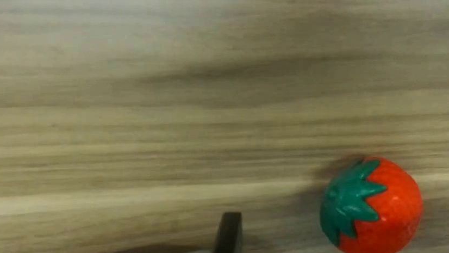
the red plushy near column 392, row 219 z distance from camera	6.4 inches
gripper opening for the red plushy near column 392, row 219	1.7 inches
